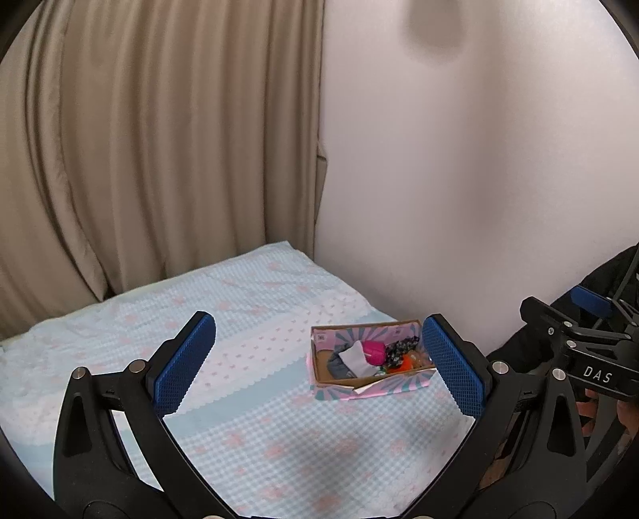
[request] Find the distance between the small cardboard box and the camera. (Unit: centimetres)
[reply] approximately 49.8 centimeters
[request] In this image, is the surface at x=246, y=298 over 60 centimeters away from the camera? (Y/N)
[reply] Y
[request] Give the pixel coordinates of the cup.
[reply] no cup in this image
[request] Find the bed. Give the pixel, then the depth in centimetres.
[reply] x=248, y=430, 45.4 centimeters
